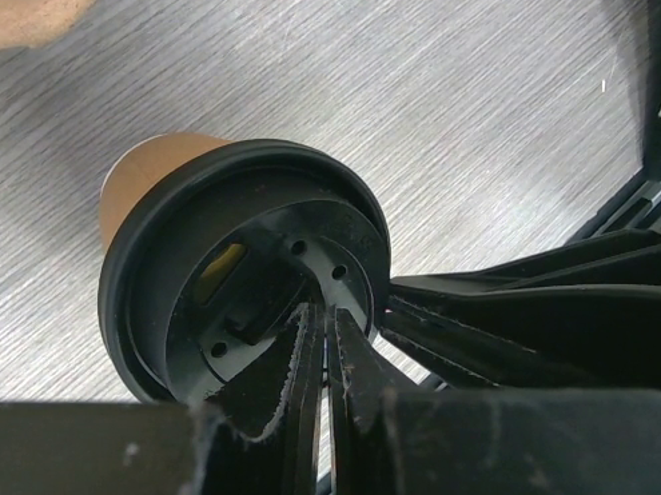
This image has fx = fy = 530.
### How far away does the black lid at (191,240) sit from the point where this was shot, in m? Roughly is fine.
0.13 m.

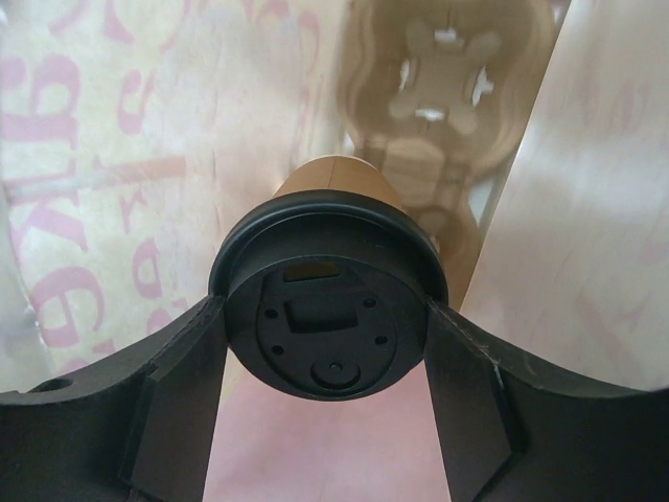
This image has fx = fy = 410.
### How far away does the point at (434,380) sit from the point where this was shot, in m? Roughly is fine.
0.12 m.

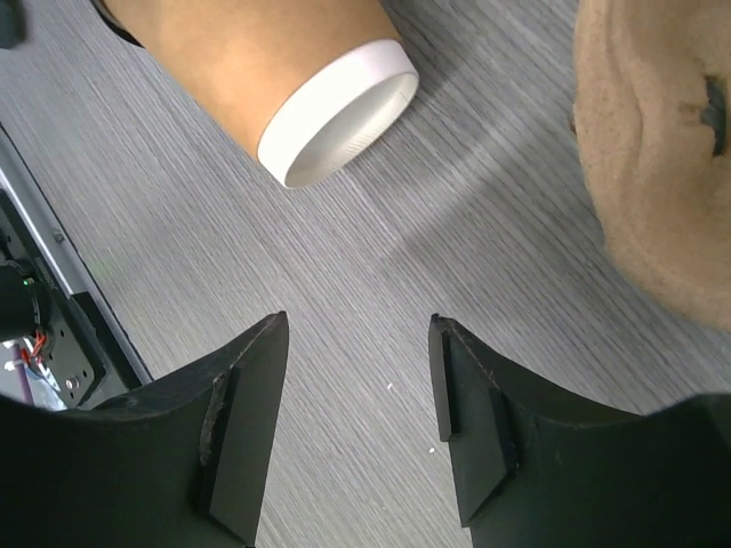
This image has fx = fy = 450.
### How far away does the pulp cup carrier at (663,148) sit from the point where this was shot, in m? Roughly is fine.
0.10 m.

